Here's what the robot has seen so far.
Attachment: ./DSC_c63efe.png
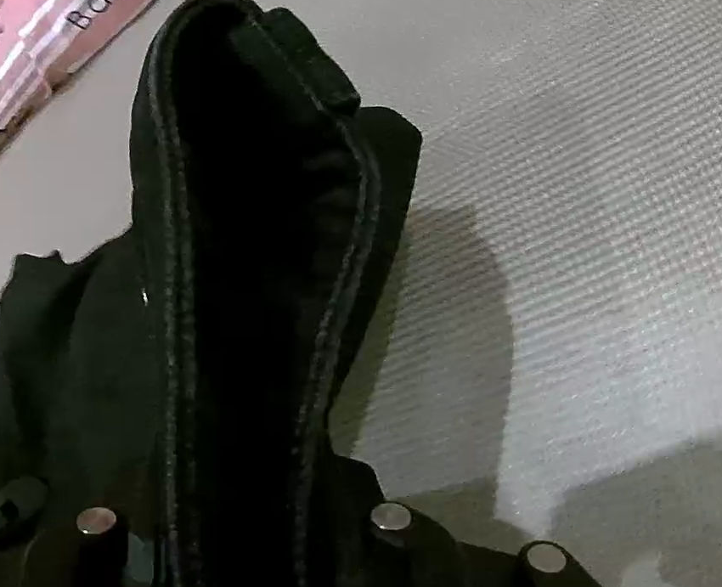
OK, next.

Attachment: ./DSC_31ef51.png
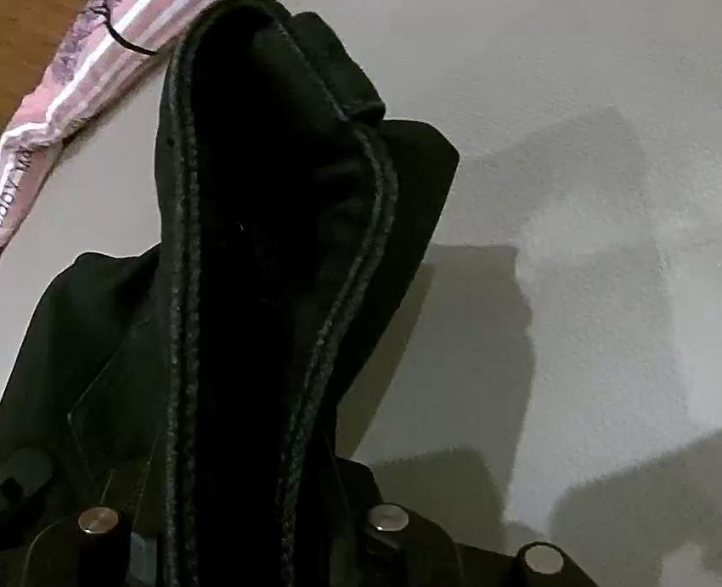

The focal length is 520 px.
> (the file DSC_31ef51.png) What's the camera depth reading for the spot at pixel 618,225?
about 17.1 cm
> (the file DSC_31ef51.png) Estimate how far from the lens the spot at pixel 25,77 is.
about 65.1 cm
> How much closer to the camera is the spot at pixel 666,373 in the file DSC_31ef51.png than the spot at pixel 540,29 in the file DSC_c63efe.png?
3.3 cm
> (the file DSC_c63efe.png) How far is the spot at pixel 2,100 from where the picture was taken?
about 43.7 cm
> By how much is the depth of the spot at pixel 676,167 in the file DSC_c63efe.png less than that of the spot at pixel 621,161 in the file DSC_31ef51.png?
3.4 cm
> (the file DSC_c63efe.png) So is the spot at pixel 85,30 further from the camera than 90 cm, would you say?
nope
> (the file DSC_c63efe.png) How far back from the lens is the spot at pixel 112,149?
about 34.0 cm
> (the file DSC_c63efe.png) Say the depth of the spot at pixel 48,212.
about 37.2 cm
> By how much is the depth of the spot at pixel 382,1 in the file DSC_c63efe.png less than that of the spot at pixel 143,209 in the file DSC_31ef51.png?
14.2 cm
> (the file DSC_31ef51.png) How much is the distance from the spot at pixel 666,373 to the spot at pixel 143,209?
about 36.0 cm
